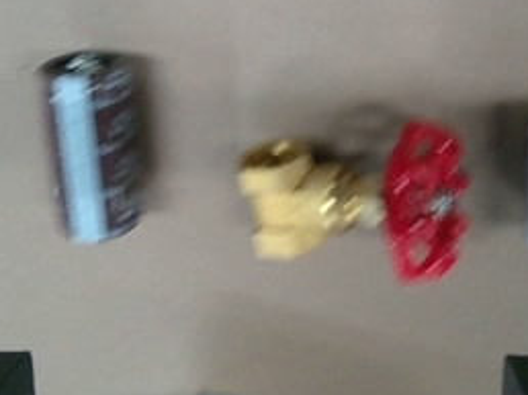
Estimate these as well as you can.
If the gripper were lined up over the red handwheel at pixel (426, 201) but meant to reach the dark capacitor at pixel (93, 146), which way should it shift in the image, left or right?
A: right
B: left
Answer: B
Would the claim 'the red handwheel at pixel (426, 201) sits to the left of the dark capacitor at pixel (93, 146) from the camera's view' be accurate?
A: no
B: yes
Answer: A
